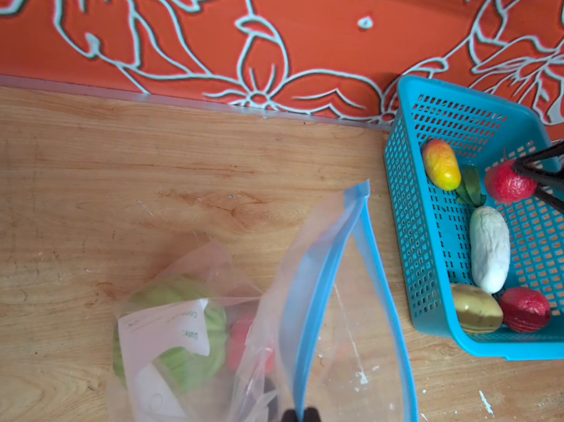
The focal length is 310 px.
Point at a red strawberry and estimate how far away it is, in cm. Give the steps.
Pixel: (510, 188)
Edges: (490, 169), (524, 199)
Apparent size = √((524 − 490)² + (199 − 169)²) = 45 px
True size ≈ 5.7 cm
Distance from the camera = focal length × true size ÷ apparent size = 310 × 5.7 ÷ 45 = 39.3 cm
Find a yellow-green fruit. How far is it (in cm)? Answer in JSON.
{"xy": [437, 154], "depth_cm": 47.9}
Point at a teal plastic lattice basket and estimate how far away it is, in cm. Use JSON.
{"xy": [492, 129], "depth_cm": 49.6}
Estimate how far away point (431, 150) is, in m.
0.485
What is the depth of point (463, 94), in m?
0.444
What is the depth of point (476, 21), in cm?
41.7
